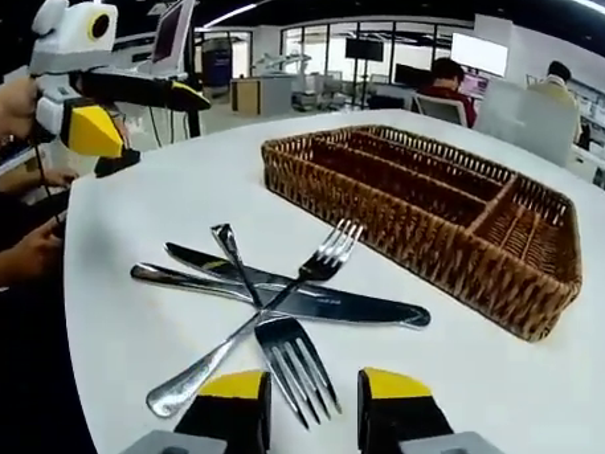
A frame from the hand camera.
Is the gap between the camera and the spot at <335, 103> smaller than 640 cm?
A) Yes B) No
A)
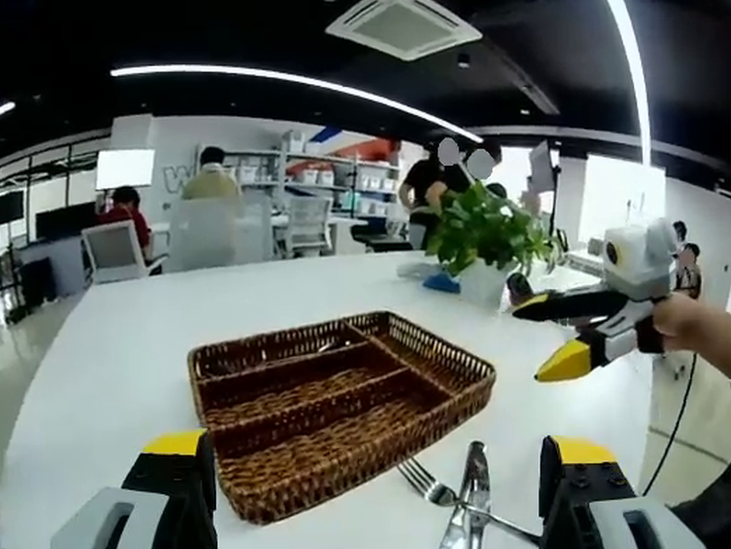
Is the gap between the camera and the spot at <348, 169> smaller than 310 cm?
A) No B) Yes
A)
